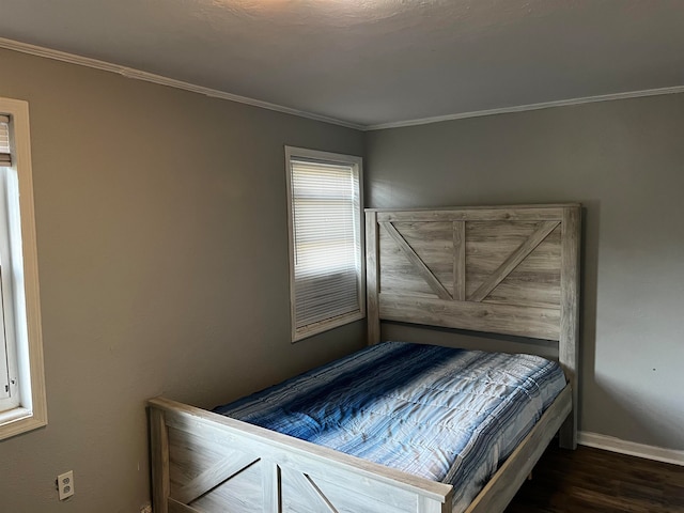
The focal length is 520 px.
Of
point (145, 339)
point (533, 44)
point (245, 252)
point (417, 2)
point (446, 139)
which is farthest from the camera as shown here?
point (446, 139)

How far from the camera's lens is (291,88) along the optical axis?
2984 mm

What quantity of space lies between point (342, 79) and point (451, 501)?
2093mm

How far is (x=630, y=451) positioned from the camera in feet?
11.5

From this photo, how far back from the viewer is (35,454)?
2.28m

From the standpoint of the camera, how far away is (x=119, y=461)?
8.56ft

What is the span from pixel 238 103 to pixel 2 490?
230 cm

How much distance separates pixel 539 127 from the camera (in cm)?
365

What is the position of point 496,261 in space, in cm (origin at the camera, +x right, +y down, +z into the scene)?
(111, 3, 376)

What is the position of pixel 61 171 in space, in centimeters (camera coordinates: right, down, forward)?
(-125, -38, 234)

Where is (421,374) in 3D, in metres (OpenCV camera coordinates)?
(0.51, 0.76, 3.38)

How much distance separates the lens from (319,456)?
2.08 m

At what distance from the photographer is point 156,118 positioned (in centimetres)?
272

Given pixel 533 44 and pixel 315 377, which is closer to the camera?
pixel 533 44

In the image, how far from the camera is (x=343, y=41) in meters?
2.19

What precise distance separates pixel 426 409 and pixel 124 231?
181 cm

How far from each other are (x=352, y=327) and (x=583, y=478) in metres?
1.93

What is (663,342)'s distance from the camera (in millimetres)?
3334

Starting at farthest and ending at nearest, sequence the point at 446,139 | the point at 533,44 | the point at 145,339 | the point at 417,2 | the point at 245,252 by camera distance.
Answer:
the point at 446,139
the point at 245,252
the point at 145,339
the point at 533,44
the point at 417,2

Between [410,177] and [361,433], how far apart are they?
230 centimetres

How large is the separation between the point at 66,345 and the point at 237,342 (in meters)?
1.05

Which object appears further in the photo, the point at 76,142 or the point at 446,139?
the point at 446,139

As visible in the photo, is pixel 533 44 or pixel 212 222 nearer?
pixel 533 44
